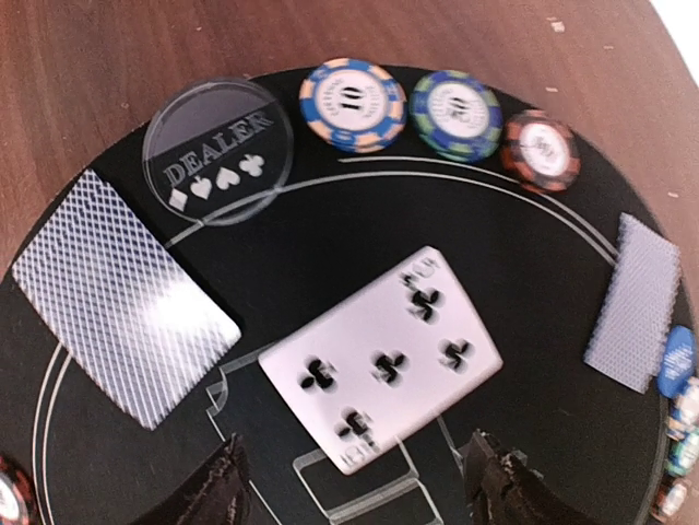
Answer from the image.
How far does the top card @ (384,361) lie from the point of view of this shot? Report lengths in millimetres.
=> 147 millimetres
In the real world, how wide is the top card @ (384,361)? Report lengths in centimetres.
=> 8.7 centimetres
